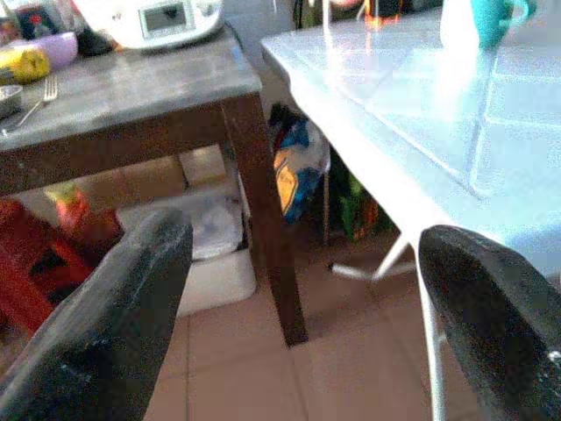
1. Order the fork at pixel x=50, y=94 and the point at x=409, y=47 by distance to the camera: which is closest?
the point at x=409, y=47
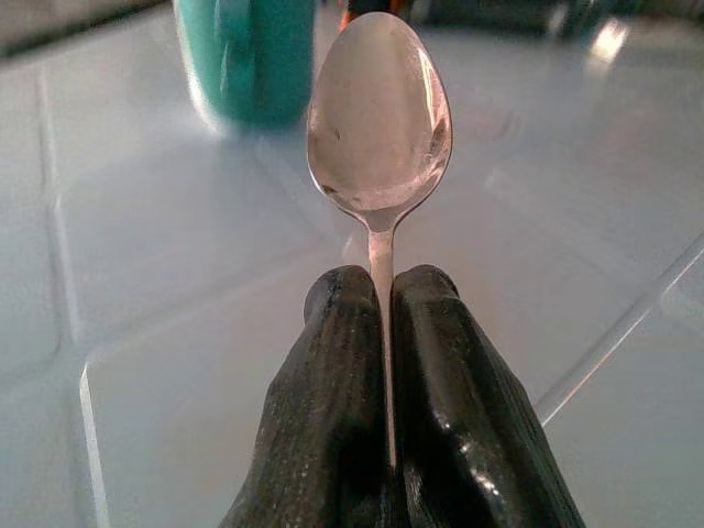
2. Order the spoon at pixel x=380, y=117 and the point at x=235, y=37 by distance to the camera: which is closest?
the spoon at pixel x=380, y=117
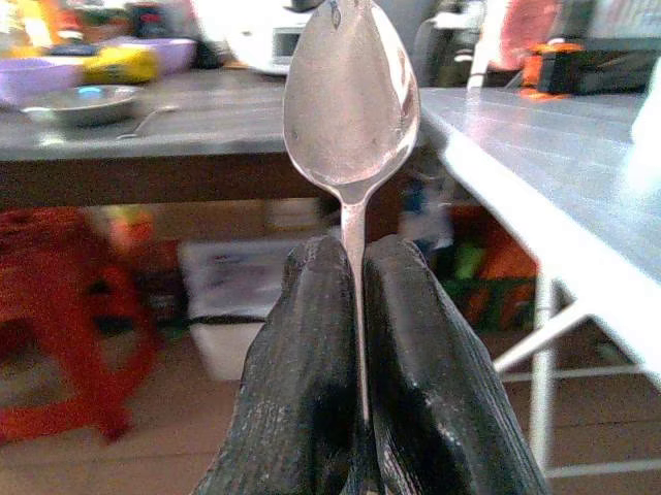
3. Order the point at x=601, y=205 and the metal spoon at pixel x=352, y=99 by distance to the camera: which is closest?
the metal spoon at pixel x=352, y=99
